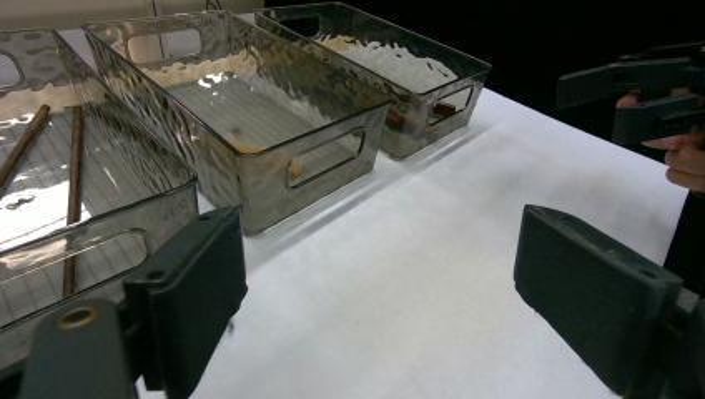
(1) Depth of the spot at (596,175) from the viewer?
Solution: about 41.9 cm
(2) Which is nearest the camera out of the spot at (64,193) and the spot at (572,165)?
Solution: the spot at (64,193)
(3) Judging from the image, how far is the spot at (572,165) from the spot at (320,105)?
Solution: about 30.7 cm
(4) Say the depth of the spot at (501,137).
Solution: about 45.2 cm
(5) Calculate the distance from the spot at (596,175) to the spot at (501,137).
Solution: about 11.5 cm
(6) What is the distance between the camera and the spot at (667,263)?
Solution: about 32.2 cm
